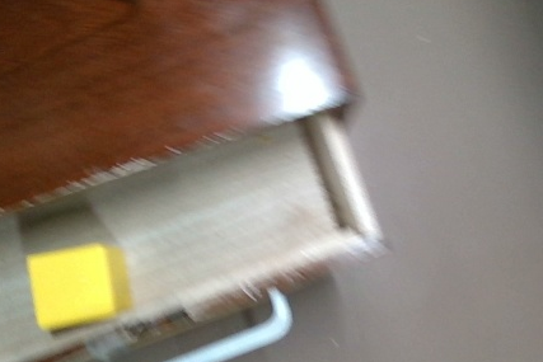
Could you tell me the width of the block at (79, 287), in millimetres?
63 millimetres
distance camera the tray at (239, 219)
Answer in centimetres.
Roughly 40 centimetres from the viewpoint.
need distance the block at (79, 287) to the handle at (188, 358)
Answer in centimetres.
About 20 centimetres.
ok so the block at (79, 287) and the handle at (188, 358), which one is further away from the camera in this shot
The farther one is the handle.
